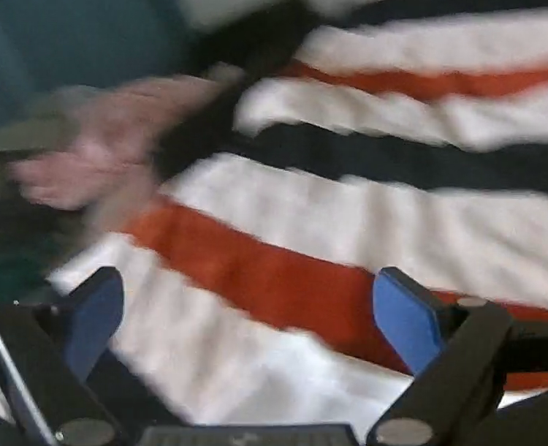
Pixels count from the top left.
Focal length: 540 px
* **farther one between pixel (302, 94) and pixel (122, 115):** pixel (122, 115)
* **distance camera to pixel (103, 19):** 1.83 m
* **camera depth of pixel (421, 126):** 0.64 m
* **depth of pixel (175, 113):** 1.42 m
